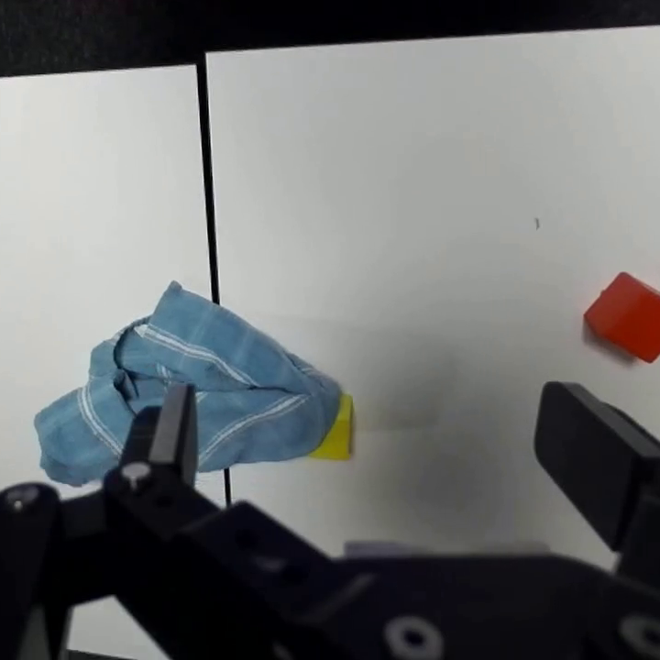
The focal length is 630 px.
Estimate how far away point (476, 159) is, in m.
0.536
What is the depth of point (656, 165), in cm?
51.0
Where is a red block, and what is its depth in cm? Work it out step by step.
Position in the image: (639, 317)
Edges: (615, 351), (656, 289)
Size in the image = sqrt((656 - 615)**2 + (351 - 289)**2) = 74 px
Actual size ~ 5.8 cm
Depth = focal length * actual size / size in the image = 630 * 5.8 / 74 = 49.4 cm
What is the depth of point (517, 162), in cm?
53.1
